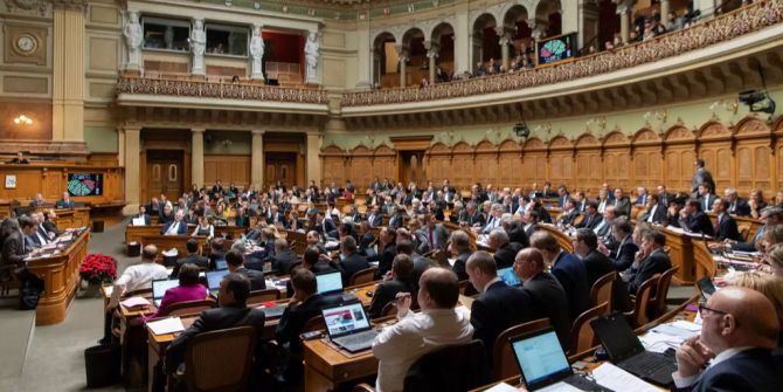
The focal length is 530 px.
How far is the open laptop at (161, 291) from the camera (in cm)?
542.8
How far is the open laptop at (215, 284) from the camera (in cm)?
583.6
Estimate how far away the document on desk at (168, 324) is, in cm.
428.5
